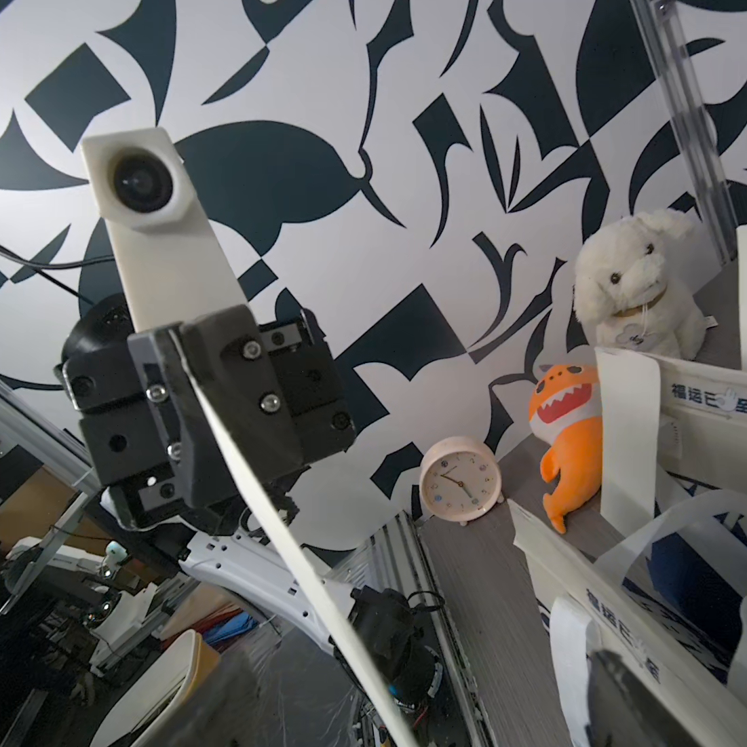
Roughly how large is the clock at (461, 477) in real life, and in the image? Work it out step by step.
Physical size ≈ 12.7 cm
Endpoints: (421, 499), (495, 459)
Size in pixels = √((495 - 421)² + (499 - 459)²) = 84 px
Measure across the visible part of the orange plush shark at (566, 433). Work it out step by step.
Physical size ≈ 19.3 cm
Endpoints: (562, 365), (571, 510)
Size in pixels = √((571 - 562)² + (510 - 365)²) = 145 px
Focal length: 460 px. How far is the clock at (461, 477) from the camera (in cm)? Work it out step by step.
Depth = focal length × physical size / size in pixels = 460 × 12.7 / 84 = 69.5 cm
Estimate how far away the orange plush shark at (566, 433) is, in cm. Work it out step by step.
Depth = focal length × physical size / size in pixels = 460 × 19.3 / 145 = 61.2 cm
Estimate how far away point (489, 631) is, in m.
0.56
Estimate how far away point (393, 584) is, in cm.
72.3
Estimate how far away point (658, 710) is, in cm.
7.3
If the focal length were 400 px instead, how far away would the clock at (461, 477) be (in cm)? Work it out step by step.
Depth = focal length × physical size / size in pixels = 400 × 12.7 / 84 = 60.5 cm
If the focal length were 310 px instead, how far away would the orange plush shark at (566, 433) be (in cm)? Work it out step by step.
Depth = focal length × physical size / size in pixels = 310 × 19.3 / 145 = 41.3 cm
